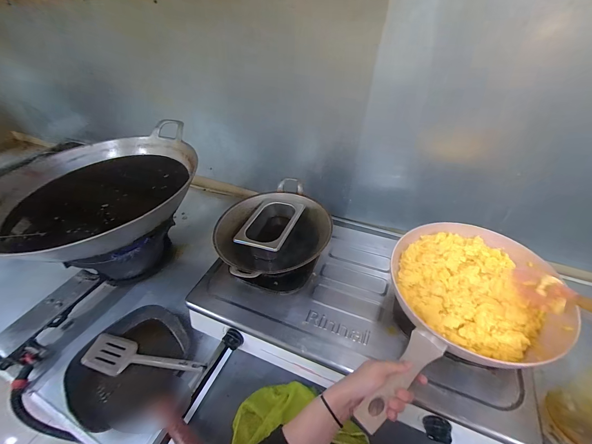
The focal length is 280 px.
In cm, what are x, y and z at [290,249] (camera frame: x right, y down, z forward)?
(-1.4, 6.5, 65.8)

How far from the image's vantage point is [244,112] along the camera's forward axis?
933 mm

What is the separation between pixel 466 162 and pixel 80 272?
3.387 ft

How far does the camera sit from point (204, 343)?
2.109 ft

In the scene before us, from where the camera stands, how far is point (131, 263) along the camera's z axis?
723 mm

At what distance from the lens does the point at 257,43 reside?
2.484ft

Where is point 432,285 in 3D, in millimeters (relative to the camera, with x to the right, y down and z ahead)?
(273, 127, 553)

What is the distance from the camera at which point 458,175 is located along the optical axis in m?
0.749

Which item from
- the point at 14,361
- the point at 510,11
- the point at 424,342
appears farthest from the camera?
the point at 14,361

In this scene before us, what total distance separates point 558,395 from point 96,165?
3.770ft

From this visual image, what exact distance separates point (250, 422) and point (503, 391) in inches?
18.16

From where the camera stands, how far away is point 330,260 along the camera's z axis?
71.1 cm

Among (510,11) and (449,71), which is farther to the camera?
(449,71)

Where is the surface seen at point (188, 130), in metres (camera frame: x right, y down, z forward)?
(-0.361, -0.307, 0.921)

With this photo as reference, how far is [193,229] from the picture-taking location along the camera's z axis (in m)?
0.984

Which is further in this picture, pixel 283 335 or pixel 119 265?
pixel 119 265

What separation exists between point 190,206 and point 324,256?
59.8 cm

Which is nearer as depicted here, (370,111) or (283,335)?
(283,335)

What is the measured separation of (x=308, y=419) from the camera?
36.9 cm

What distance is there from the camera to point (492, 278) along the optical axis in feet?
1.757

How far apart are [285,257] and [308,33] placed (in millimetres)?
545

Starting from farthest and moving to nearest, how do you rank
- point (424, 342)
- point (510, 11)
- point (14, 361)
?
point (14, 361) > point (510, 11) > point (424, 342)

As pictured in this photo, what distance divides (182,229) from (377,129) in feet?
2.428
